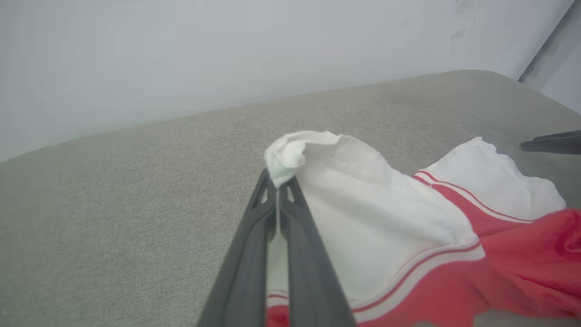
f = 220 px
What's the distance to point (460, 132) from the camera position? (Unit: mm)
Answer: 331 mm.
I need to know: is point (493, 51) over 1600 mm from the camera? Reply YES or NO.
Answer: NO.
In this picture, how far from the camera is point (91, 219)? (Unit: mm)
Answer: 238 mm.
